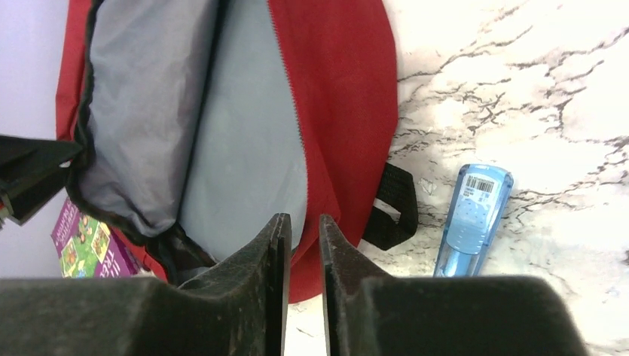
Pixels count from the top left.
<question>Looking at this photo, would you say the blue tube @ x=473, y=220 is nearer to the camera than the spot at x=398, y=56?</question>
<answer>Yes</answer>
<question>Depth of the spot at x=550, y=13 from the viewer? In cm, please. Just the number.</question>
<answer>16.4</answer>
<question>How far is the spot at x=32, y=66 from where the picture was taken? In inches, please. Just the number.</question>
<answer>21.9</answer>
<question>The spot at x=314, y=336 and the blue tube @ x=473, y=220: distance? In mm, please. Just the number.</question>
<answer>160</answer>
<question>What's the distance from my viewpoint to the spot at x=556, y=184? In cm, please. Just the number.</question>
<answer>16.4</answer>
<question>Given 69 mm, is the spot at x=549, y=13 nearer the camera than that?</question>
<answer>No</answer>
